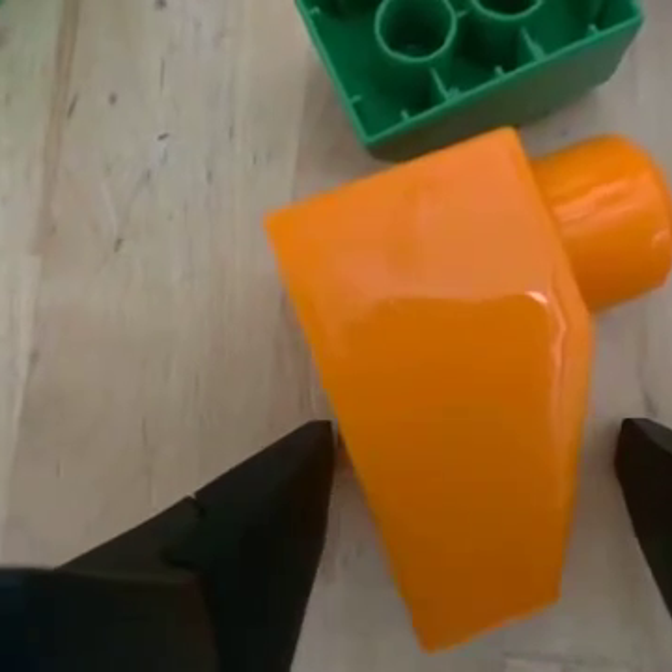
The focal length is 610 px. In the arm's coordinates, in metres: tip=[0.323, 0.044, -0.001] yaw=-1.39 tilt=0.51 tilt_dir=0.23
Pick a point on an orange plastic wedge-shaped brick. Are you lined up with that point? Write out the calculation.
Orange plastic wedge-shaped brick: at (460, 364)
Spot straight below the gripper: (474, 442)
Error right in the image ~ -0.003 m
Error up in the image ~ 0.011 m
Image right, in the arm's axes = (cos(yaw), sin(yaw)) = (cos(-1.39), sin(-1.39)) = (0.180, -0.984)
Image up, in the arm's axes = (-sin(yaw), cos(yaw)) = (0.984, 0.180)
Move = error right * image right + error up * image up = -0.003 * (0.180, -0.984) + 0.011 * (0.984, 0.180) = (0.010, 0.005) m
Goal = tip + move = (0.323, 0.044) + (0.010, 0.005) = (0.333, 0.049) m
Distance to move = sqrt(0.010**2 + 0.005**2) = 0.011 m
Lined up (within 0.02 m)? 0.011 < 0.02, so yes
